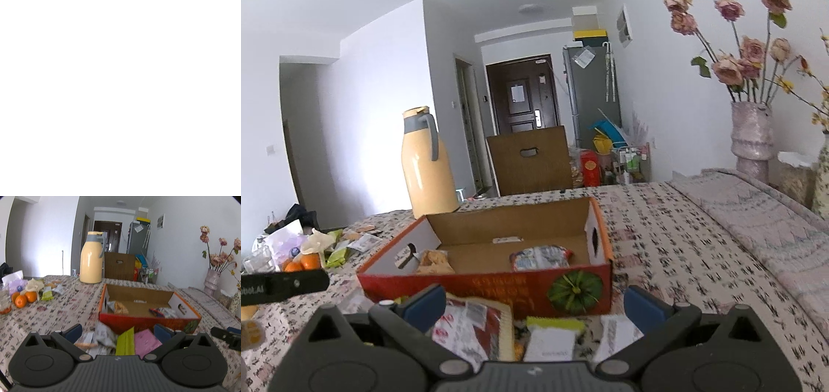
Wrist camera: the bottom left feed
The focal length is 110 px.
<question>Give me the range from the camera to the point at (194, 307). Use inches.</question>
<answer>About 21.0 in</answer>
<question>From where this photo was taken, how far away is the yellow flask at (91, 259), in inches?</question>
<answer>About 23.7 in</answer>
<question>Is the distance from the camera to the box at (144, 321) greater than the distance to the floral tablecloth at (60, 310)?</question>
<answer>No</answer>
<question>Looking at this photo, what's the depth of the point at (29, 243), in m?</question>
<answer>About 2.214 m</answer>
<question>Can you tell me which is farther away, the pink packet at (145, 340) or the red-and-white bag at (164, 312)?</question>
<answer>The red-and-white bag</answer>
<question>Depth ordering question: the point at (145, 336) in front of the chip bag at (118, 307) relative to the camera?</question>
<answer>Yes</answer>
